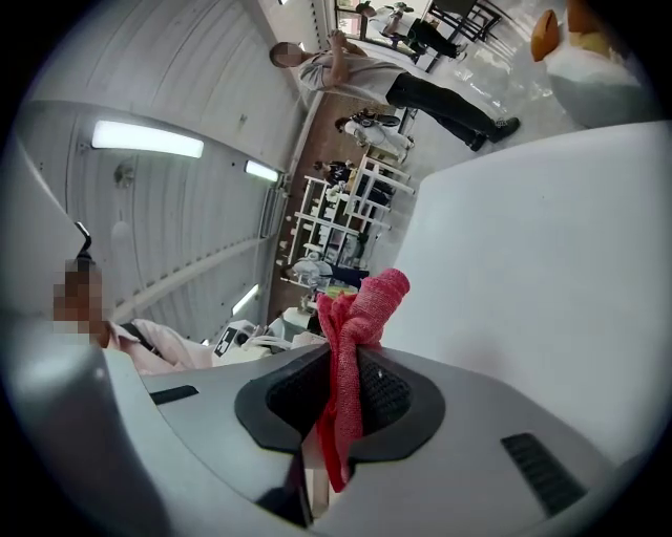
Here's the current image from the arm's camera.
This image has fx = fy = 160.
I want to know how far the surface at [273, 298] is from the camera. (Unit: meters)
Close to 4.66 m.
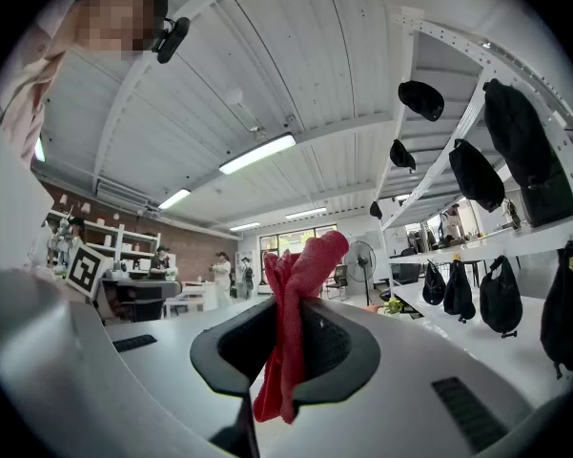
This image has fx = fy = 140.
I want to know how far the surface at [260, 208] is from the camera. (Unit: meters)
Close to 4.33 m.
